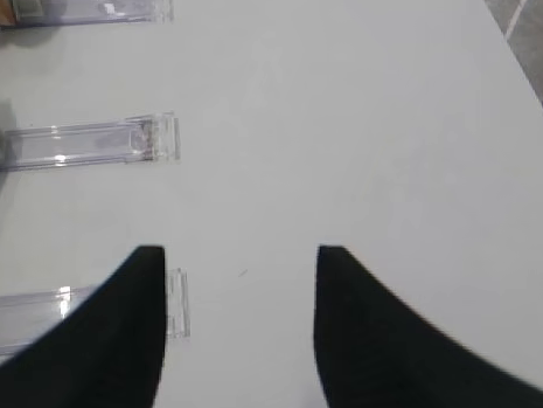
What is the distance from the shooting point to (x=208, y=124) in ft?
1.35

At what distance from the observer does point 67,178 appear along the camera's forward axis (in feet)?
1.25

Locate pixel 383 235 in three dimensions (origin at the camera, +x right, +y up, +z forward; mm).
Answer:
(71, -20, 367)

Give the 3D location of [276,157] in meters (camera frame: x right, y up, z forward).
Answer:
(0.003, 0.033, 0.397)

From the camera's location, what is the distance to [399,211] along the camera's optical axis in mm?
378

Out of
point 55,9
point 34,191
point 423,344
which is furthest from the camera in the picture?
point 55,9

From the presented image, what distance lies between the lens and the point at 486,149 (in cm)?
40.7

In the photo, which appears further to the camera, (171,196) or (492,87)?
(492,87)

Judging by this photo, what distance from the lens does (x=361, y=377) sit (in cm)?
8.9

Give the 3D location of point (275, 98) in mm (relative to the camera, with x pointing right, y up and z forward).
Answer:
(3, 79, 426)

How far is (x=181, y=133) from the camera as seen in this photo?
405 millimetres

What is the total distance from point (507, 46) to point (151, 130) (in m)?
0.29

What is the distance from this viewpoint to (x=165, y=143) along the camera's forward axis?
1.310 feet

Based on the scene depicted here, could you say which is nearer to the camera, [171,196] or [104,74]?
[171,196]

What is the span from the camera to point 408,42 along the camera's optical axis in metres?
0.46

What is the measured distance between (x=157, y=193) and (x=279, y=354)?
13.2cm

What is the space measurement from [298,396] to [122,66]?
10.97 inches

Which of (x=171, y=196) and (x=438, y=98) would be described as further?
(x=438, y=98)

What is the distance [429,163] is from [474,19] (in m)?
0.16

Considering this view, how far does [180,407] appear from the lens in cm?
30.5

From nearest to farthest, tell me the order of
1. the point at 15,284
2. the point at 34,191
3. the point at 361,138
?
1. the point at 15,284
2. the point at 34,191
3. the point at 361,138

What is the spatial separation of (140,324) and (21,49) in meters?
0.41
